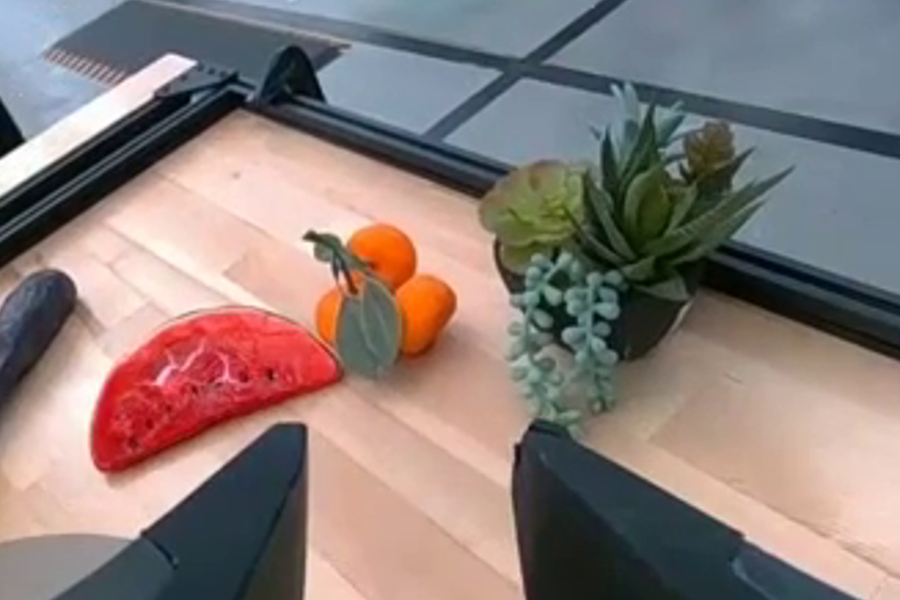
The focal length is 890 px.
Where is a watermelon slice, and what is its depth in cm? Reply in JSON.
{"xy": [216, 378], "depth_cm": 51.0}
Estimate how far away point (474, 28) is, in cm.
275.7
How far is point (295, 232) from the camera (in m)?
0.64
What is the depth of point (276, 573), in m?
0.08
